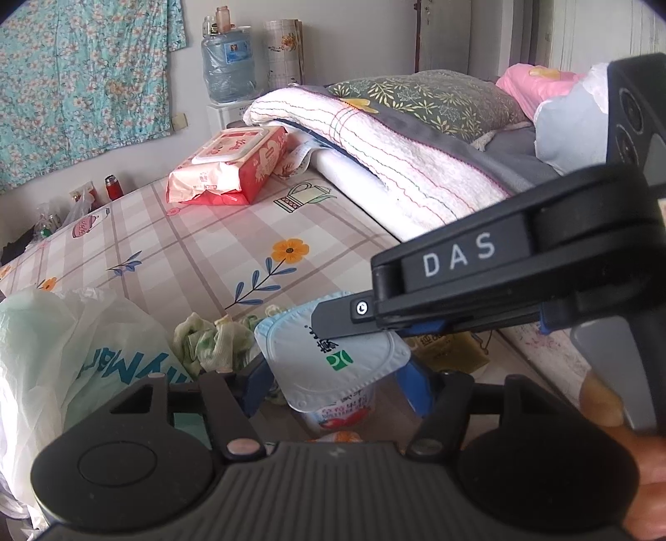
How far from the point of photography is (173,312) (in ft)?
0.821

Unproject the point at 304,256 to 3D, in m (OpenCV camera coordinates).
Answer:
(-0.031, -0.028, 0.300)

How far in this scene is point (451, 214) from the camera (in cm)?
27.6

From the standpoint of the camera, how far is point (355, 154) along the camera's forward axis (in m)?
0.353

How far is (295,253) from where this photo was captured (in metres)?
0.303

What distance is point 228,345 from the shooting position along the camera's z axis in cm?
15.5

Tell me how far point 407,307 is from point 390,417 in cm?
11.3

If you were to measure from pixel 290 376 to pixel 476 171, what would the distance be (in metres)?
0.277

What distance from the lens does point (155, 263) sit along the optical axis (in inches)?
11.79

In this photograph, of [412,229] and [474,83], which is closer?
[412,229]

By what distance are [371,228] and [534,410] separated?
27.5 cm

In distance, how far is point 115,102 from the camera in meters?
1.162

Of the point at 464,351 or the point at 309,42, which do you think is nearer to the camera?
the point at 464,351

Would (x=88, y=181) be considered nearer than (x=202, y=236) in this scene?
No

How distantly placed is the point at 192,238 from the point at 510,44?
3.667 m

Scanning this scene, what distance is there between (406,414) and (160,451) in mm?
161

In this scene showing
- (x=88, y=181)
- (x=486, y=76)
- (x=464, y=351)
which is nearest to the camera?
(x=464, y=351)

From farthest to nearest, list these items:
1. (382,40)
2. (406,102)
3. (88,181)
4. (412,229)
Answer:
(382,40) > (88,181) > (406,102) > (412,229)

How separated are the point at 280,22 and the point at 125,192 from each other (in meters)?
1.314

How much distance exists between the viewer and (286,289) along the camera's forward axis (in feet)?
0.887

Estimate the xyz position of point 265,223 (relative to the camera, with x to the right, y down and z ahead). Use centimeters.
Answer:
(-7.9, -6.9, 33.8)

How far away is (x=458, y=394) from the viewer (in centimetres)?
8.4

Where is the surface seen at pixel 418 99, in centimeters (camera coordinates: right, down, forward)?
(12.2, -27.8, 39.9)
